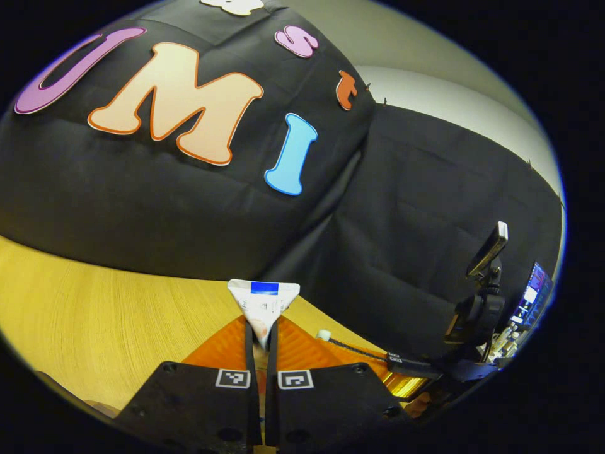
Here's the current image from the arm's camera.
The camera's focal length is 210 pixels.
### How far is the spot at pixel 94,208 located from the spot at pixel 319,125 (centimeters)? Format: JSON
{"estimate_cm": 71}

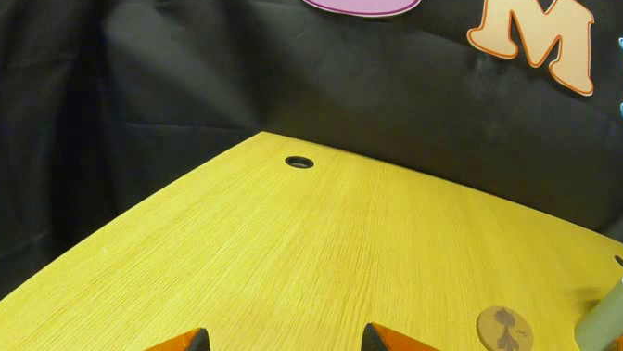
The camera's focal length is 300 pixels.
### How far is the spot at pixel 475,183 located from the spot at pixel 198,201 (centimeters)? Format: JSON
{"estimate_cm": 58}

